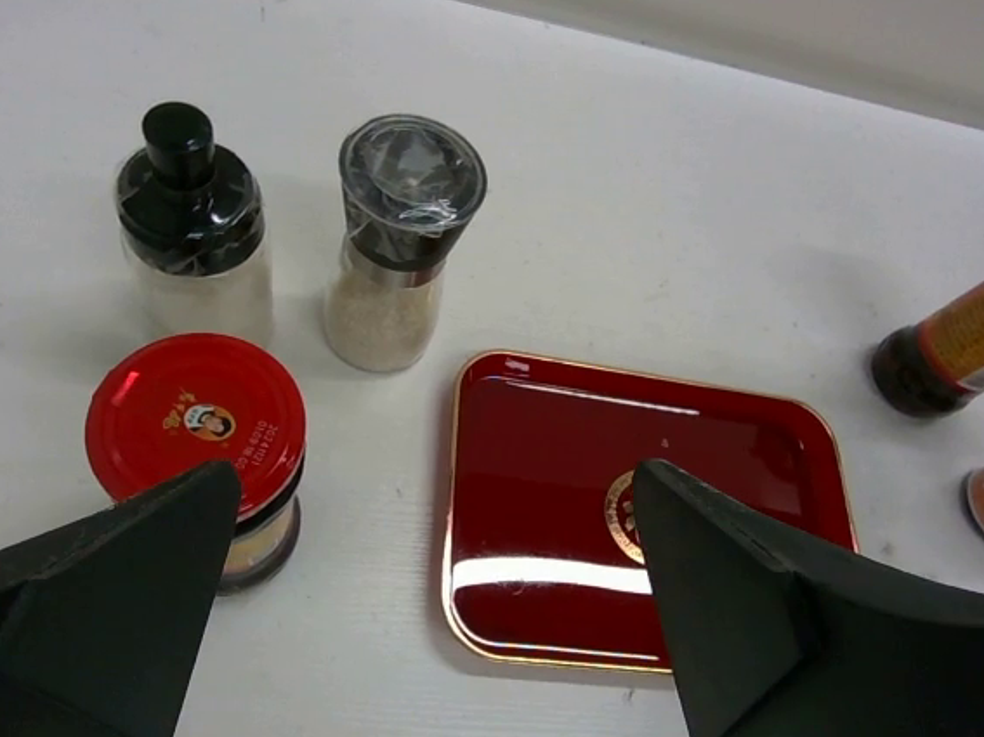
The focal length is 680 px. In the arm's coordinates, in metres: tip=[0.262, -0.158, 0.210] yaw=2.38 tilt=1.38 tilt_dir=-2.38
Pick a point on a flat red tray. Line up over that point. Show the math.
Flat red tray: pixel (571, 444)
Where the gripper would land: (338, 628)
Gap right in the picture ≈ 0.123 m
Gap up in the picture ≈ 0.105 m
Picture right, in the arm's axes = (cos(yaw), sin(yaw)) = (cos(2.38), sin(2.38)) = (-0.724, 0.690)
Picture up, in the arm's axes = (-sin(yaw), cos(yaw)) = (-0.690, -0.724)
Move = gap right × picture right + gap up × picture up = 0.123 × (-0.724, 0.690) + 0.105 × (-0.690, -0.724) = (-0.162, 0.009) m
Goal = tip + move = (0.262, -0.158) + (-0.162, 0.009) = (0.100, -0.149) m
Length of the move = √((-0.162)² + 0.009²) = 0.162 m
Lined up before moving (within 0.02 m)? 0.162 ≥ 0.02, so no
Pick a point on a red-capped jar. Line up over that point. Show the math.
Red-capped jar: pixel (195, 430)
Where the gripper would land: (338, 628)
Gap right in the picture ≈ -0.060 m
Gap up in the picture ≈ 0.034 m
Picture right, in the arm's axes = (cos(yaw), sin(yaw)) = (cos(2.38), sin(2.38)) = (-0.724, 0.690)
Picture up, in the arm's axes = (-sin(yaw), cos(yaw)) = (-0.690, -0.724)
Move = gap right × picture right + gap up × picture up = -0.060 × (-0.724, 0.690) + 0.034 × (-0.690, -0.724) = (0.020, -0.066) m
Goal = tip + move = (0.262, -0.158) + (0.020, -0.066) = (0.282, -0.224) m
Length of the move = √(0.020² + (-0.066)²) = 0.069 m
Lined up before moving (within 0.02 m)? 0.069 ≥ 0.02, so no
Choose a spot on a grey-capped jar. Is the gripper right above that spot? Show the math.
Grey-capped jar: pixel (408, 236)
Where the gripper would land: (338, 628)
Gap right in the picture ≈ 0.005 m
Gap up in the picture ≈ 0.134 m
Picture right, in the arm's axes = (cos(yaw), sin(yaw)) = (cos(2.38), sin(2.38)) = (-0.724, 0.690)
Picture up, in the arm's axes = (-sin(yaw), cos(yaw)) = (-0.690, -0.724)
Move = gap right × picture right + gap up × picture up = 0.005 × (-0.724, 0.690) + 0.134 × (-0.690, -0.724) = (-0.096, -0.094) m
Goal = tip + move = (0.262, -0.158) + (-0.096, -0.094) = (0.166, -0.252) m
Length of the move = √((-0.096)² + (-0.094)²) = 0.134 m
Lined up (within 0.02 m)? 0.134 ≥ 0.02, so no
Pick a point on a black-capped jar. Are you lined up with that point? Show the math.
Black-capped jar: pixel (190, 219)
Where the gripper would land: (338, 628)
Gap right in the picture ≈ -0.082 m
Gap up in the picture ≈ 0.134 m
Picture right, in the arm's axes = (cos(yaw), sin(yaw)) = (cos(2.38), sin(2.38)) = (-0.724, 0.690)
Picture up, in the arm's axes = (-sin(yaw), cos(yaw)) = (-0.690, -0.724)
Move = gap right × picture right + gap up × picture up = -0.082 × (-0.724, 0.690) + 0.134 × (-0.690, -0.724) = (-0.033, -0.154) m
Goal = tip + move = (0.262, -0.158) + (-0.033, -0.154) = (0.229, -0.312) m
Length of the move = √((-0.033)² + (-0.154)²) = 0.157 m
Lined up (within 0.02 m)? 0.157 ≥ 0.02, so no
